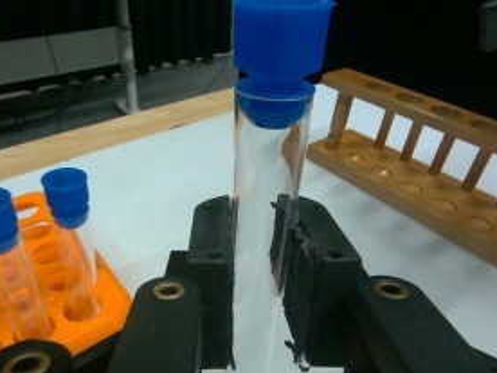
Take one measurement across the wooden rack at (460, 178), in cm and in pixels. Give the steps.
Physical size ≈ 8.8 cm
Opposite edges: (432, 229), (492, 122)
Apparent size = √((492 - 432)² + (229 - 122)²) = 123 px
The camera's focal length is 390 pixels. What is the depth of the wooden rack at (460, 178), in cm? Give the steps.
Depth = focal length · physical size / apparent size = 390 · 8.8 / 123 = 27.9 cm
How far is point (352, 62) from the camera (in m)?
1.15
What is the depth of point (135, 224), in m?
0.30
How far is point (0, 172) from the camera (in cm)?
38.9
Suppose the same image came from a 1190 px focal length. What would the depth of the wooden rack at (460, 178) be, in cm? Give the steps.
Depth = focal length · physical size / apparent size = 1190 · 8.8 / 123 = 85.1 cm
